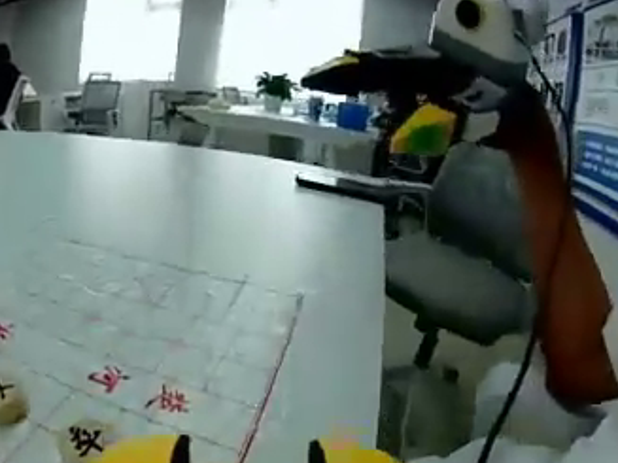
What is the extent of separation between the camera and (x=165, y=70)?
4.73m

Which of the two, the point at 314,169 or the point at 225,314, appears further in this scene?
the point at 314,169

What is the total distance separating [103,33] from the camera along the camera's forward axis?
464.0cm

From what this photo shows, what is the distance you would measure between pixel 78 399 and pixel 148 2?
5760 millimetres

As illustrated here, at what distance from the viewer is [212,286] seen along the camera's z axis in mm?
296

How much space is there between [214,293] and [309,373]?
0.10 metres

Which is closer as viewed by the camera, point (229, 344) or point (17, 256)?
point (229, 344)

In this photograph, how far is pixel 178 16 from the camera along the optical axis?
4.53 m

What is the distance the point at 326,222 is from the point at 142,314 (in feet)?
0.95

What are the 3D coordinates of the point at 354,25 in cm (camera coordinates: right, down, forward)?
(63.4, -246.6, 435.6)

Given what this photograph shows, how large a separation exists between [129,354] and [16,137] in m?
0.97

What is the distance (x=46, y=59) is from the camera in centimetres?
475.0

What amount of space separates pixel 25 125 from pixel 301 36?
3292 mm

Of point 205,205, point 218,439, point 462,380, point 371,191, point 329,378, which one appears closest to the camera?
point 218,439

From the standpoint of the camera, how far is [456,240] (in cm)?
124.6

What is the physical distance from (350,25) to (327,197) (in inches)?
177.09

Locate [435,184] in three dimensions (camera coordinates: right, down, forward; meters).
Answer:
(0.421, -0.157, 1.272)

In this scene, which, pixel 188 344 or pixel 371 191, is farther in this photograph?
pixel 371 191

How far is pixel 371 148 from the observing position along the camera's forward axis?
2900 mm

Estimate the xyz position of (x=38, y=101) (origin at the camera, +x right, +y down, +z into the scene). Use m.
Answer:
(-2.583, -1.361, 3.128)

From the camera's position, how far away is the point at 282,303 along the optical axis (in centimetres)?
29.3

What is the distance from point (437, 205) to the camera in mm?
1267

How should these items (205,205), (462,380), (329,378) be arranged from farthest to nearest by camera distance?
(462,380), (205,205), (329,378)
